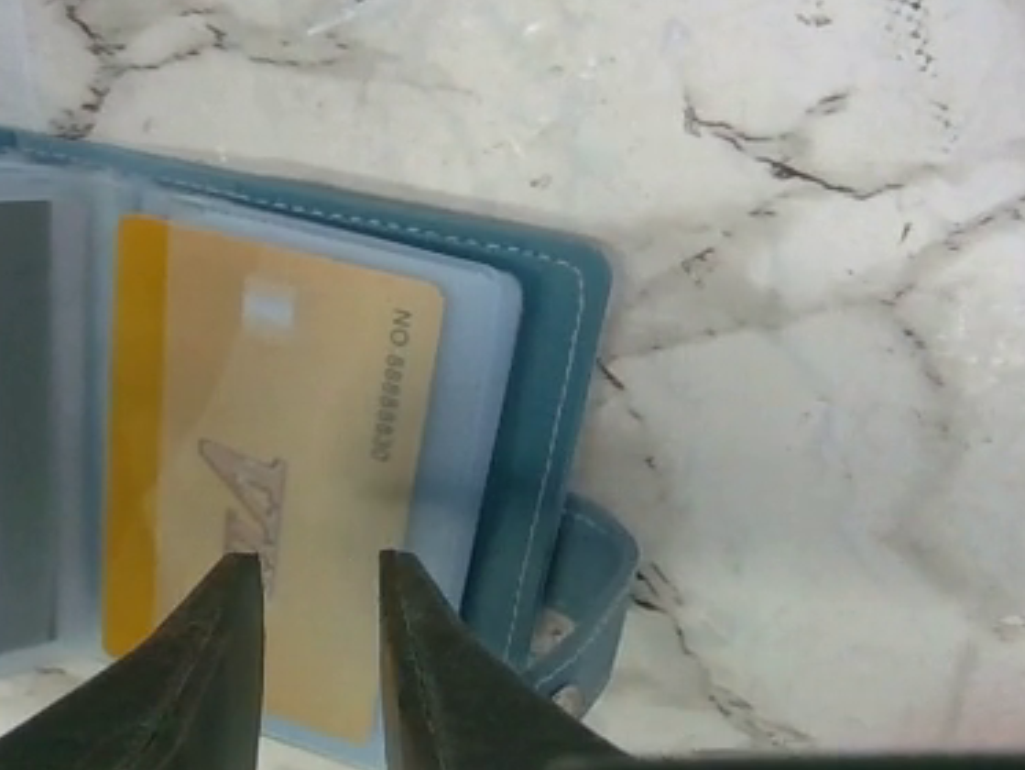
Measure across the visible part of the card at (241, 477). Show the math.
True size ≈ 5.3 cm
Edges: (111, 455), (409, 506)
Size in pixels = √((409 − 111)² + (506 − 455)²) = 302 px
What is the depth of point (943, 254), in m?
0.144
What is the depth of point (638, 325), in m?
0.161
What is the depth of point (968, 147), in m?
0.138
